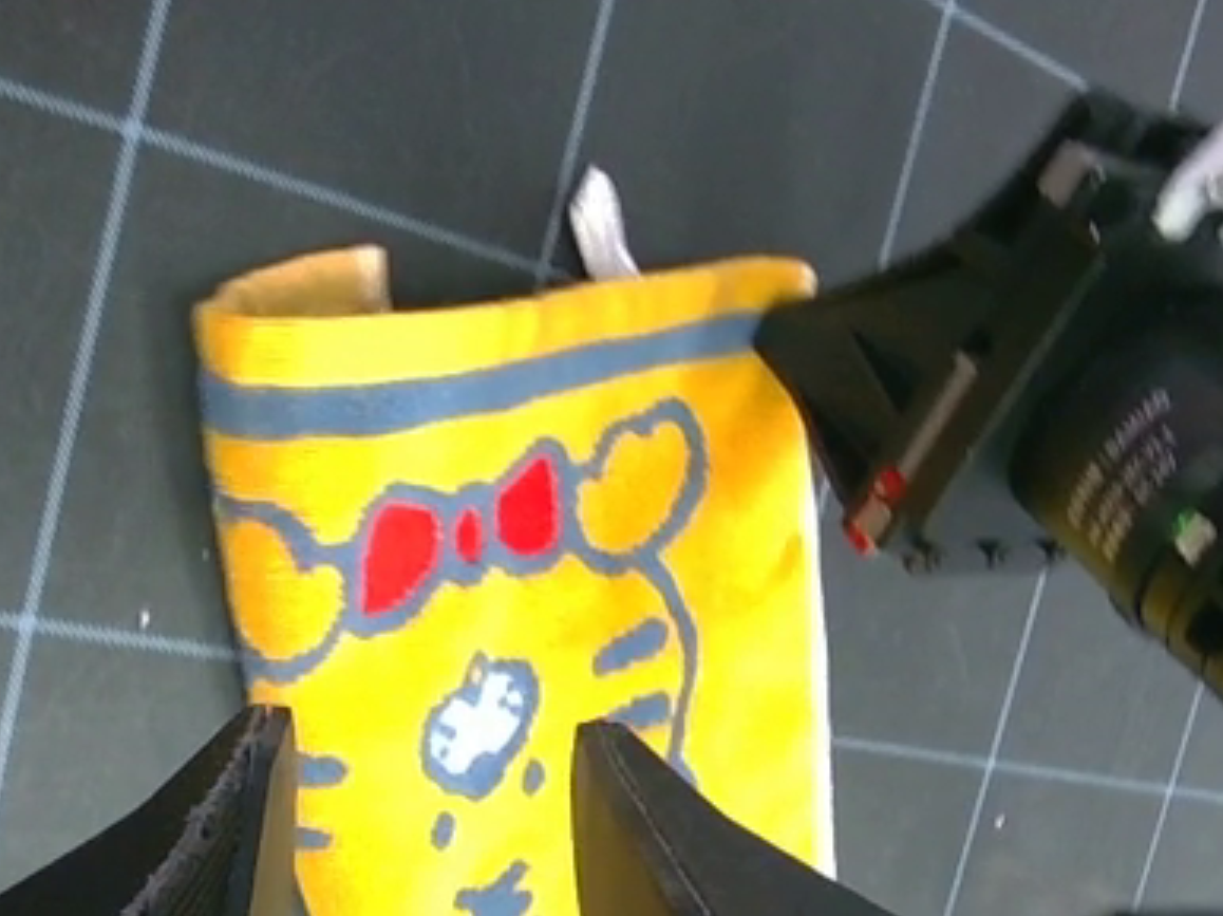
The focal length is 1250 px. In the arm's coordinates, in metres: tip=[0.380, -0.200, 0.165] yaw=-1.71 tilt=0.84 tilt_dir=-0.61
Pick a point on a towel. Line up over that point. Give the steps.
Towel: pixel (514, 521)
Going straight down, the gripper lands at: (137, 585)
Error right in the picture: about 0.089 m
Error up in the picture: about 0.011 m
Picture right, in the arm's axes = (cos(yaw), sin(yaw)) = (cos(-1.71), sin(-1.71)) = (-0.139, -0.990)
Picture up, in the arm's axes = (-sin(yaw), cos(yaw)) = (0.990, -0.139)
Move = error right * picture right + error up * picture up = 0.089 * (-0.139, -0.990) + 0.011 * (0.990, -0.139) = (-0.001, -0.090) m
Target = tip + move = (0.380, -0.200) + (-0.001, -0.090) = (0.379, -0.290) m
Distance to move = sqrt((-0.001)^2 + (-0.090)^2) = 0.090 m
Lined up before moving (within 0.02 m)? 0.090 >= 0.02, so no
